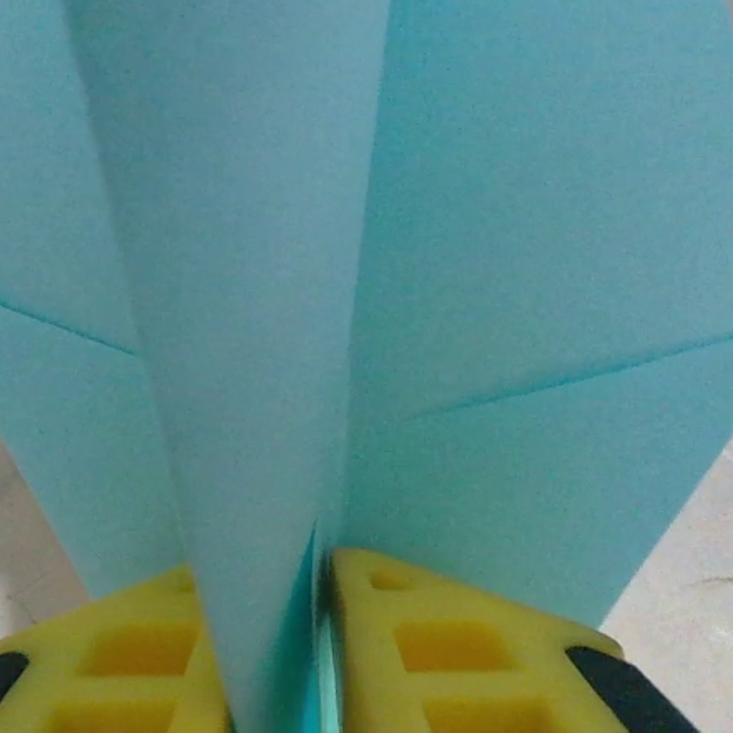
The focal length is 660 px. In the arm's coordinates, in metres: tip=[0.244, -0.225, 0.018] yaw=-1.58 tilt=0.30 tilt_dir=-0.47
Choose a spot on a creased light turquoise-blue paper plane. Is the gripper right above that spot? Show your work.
Creased light turquoise-blue paper plane: at (369, 241)
Spot straight below the gripper: (293, 583)
Error right in the picture ≈ 0.010 m
Error up in the picture ≈ 0.048 m
Picture right, in the arm's axes = (cos(yaw), sin(yaw)) = (cos(-1.58), sin(-1.58)) = (-0.009, -1.000)
Picture up, in the arm's axes = (-sin(yaw), cos(yaw)) = (1.000, -0.009)
Move = error right × picture right + error up × picture up = 0.010 × (-0.009, -1.000) + 0.048 × (1.000, -0.009) = (0.048, -0.010) m
Target = tip + move = (0.244, -0.225) + (0.048, -0.010) = (0.292, -0.235) m
Distance to move = √(0.048² + (-0.010)²) = 0.049 m
Lined up (within 0.02 m)? 0.049 ≥ 0.02, so no
